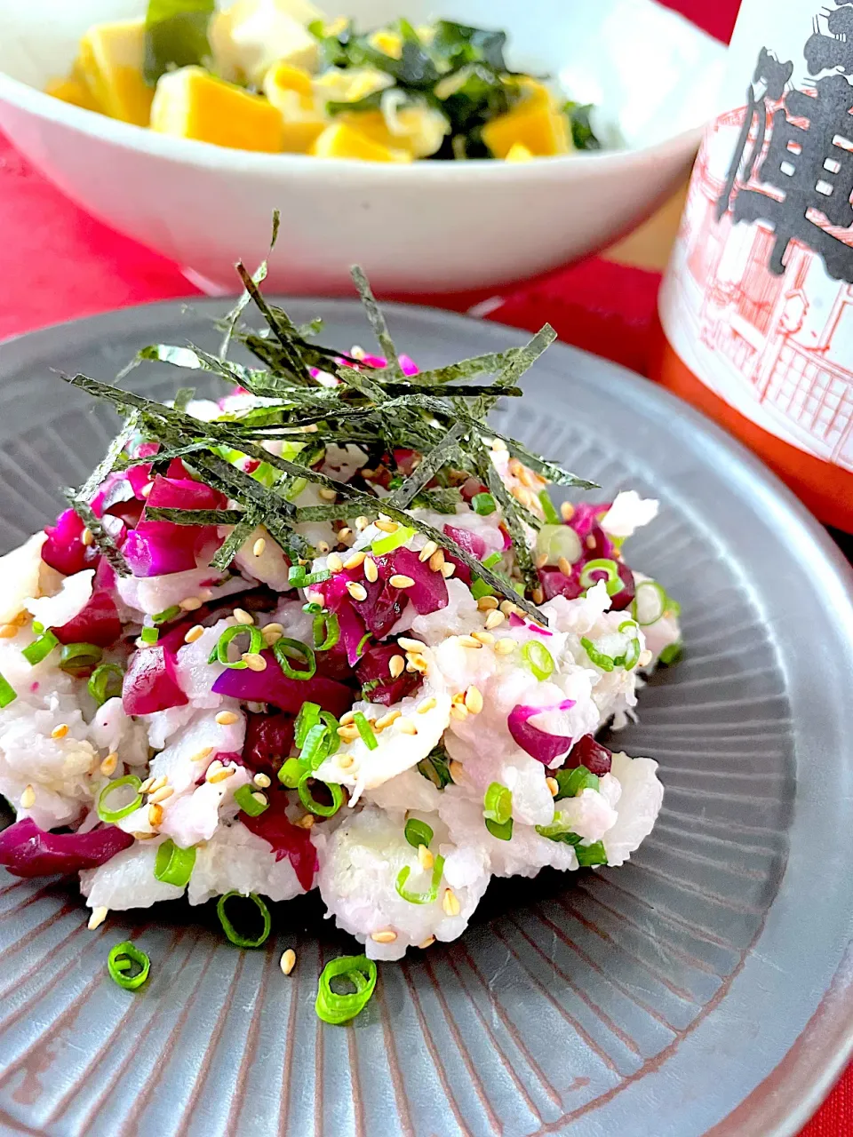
Looking at this photo, is the yellow egg cube near <215, 113> or the green onion garnish near <352, 1001> farther from where the picture was taken?
yellow egg cube
real length of the yellow egg cube near <215, 113> in millimetres? Leave out the unit.
24
